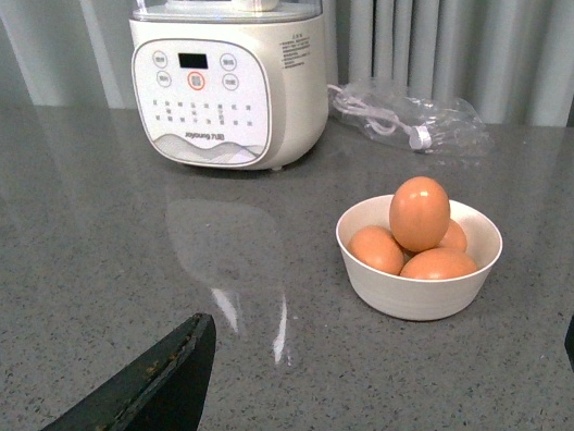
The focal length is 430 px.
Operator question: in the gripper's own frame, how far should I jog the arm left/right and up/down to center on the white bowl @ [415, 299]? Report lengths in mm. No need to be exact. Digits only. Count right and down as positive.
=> 36, 111
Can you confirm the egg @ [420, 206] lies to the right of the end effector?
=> yep
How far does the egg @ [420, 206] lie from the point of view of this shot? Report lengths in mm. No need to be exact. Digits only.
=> 292
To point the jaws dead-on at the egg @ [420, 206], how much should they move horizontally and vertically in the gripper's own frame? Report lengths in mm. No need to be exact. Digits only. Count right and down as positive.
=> 40, 64
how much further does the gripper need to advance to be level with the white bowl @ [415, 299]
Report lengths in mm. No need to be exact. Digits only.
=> 144
